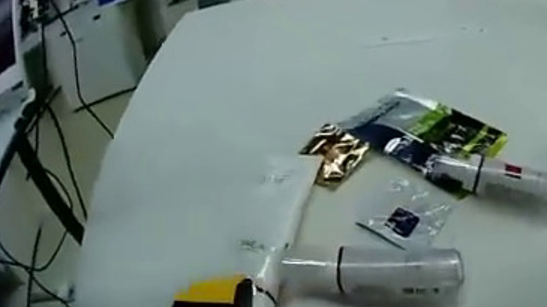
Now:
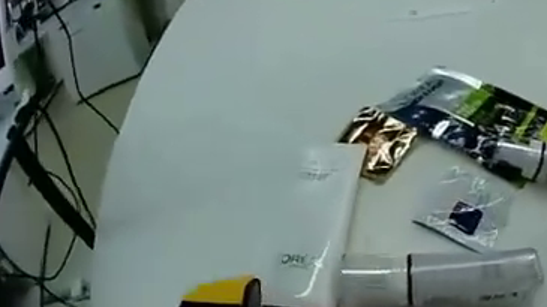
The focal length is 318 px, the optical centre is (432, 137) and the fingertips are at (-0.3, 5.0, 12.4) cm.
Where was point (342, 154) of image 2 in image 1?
[299, 164]
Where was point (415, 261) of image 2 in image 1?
[345, 253]
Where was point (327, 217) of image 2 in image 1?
[278, 215]
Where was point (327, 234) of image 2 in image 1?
[277, 229]
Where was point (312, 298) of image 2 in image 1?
[263, 283]
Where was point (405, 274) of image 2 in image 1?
[335, 265]
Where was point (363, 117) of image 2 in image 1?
[323, 133]
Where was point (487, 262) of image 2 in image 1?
[410, 260]
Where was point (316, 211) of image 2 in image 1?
[270, 211]
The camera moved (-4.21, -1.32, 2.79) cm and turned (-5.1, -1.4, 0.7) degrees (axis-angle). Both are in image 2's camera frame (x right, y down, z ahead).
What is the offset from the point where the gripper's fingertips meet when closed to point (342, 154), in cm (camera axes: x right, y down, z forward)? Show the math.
Same point in image 1: (299, 164)
Lens distortion: too large to triangulate
Estimated depth ≈ 26.1 cm
Right of the camera ≈ -7.7 cm
Down from the camera ≈ 1.4 cm
Offset = (right, down, depth) - fingertips = (-7.7, 1.4, 26.1) - (-0.3, 5.0, 12.4) = (-7.4, -3.6, 13.7) cm
Between the fingers? no
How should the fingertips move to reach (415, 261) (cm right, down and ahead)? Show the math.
Same point in image 1: (345, 253)
Lens distortion: too large to triangulate
Estimated depth ≈ 17.8 cm
Right of the camera ≈ -1.0 cm
Down from the camera ≈ 7.3 cm
Offset = (right, down, depth) - fingertips = (-1.0, 7.3, 17.8) - (-0.3, 5.0, 12.4) = (-0.7, 2.3, 5.4) cm
Between the fingers? no
